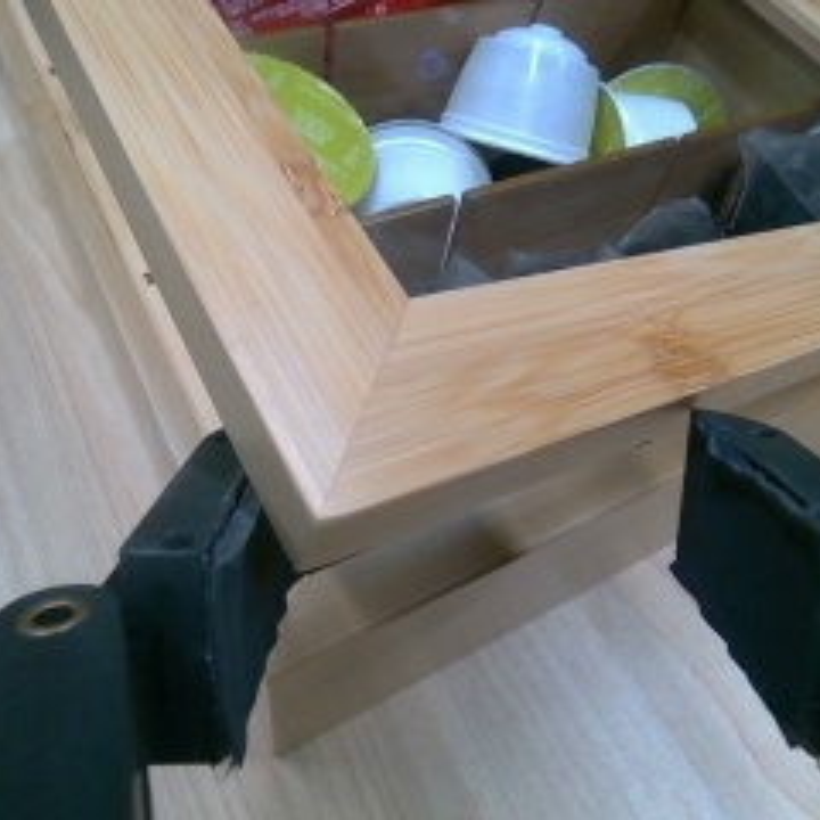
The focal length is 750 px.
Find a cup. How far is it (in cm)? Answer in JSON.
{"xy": [521, 100], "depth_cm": 20.6}
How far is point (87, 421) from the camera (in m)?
0.205
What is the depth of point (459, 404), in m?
0.083
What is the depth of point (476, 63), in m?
0.212
